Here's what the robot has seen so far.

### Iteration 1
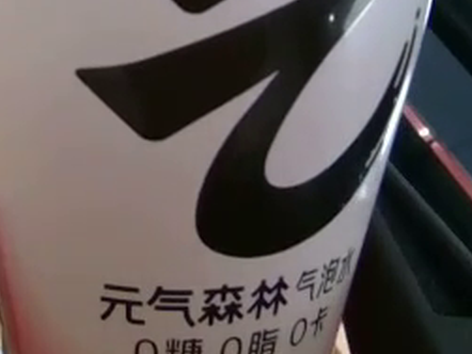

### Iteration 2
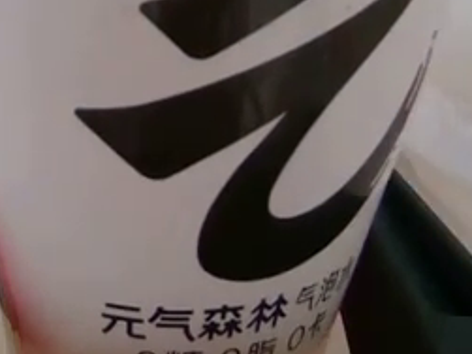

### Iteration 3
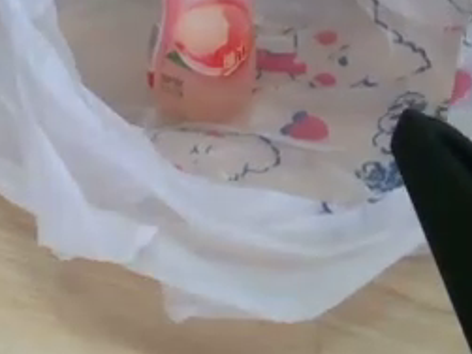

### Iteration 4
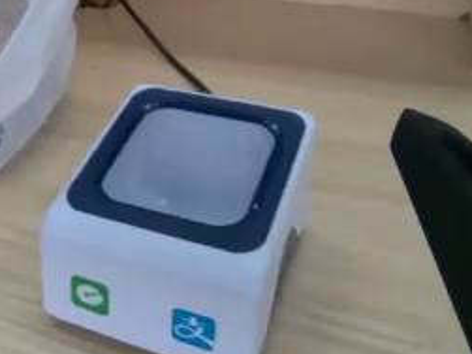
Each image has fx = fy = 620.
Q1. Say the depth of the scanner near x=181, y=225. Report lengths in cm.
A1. 25.4

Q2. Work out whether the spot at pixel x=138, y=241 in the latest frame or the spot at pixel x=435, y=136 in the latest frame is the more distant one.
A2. spot at pixel x=138, y=241 in the latest frame

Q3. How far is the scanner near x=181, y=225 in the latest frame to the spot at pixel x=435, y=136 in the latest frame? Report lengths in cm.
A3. 14.6

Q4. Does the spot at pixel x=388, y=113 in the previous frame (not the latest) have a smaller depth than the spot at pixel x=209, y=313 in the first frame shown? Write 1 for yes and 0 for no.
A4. 0

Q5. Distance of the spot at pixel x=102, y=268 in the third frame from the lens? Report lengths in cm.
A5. 28.8

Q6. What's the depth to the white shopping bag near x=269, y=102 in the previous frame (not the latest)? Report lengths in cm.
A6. 41.1

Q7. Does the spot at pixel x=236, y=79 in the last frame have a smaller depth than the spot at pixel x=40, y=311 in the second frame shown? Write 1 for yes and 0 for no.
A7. 0

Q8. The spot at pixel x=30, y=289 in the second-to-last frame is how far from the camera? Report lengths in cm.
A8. 27.7

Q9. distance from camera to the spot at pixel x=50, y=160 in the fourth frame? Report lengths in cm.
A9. 37.9

